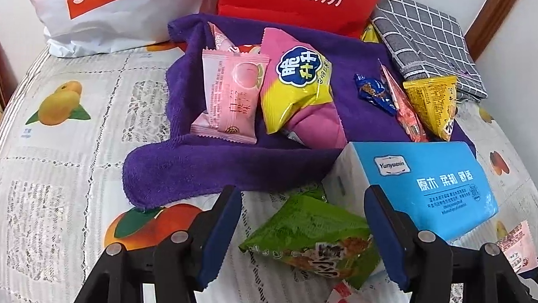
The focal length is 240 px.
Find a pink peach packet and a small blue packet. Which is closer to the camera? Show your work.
Pink peach packet: pixel (229, 95), depth ≈ 17.1 cm
Small blue packet: pixel (373, 93), depth ≈ 29.1 cm
Comparison: 17.1 < 29.1
Closer to the camera: pink peach packet
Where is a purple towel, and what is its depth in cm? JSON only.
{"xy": [229, 161], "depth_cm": 14.9}
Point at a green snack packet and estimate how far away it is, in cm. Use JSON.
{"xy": [315, 239], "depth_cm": 12.1}
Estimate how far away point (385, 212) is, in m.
0.088
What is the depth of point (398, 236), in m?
0.074
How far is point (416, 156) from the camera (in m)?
0.166
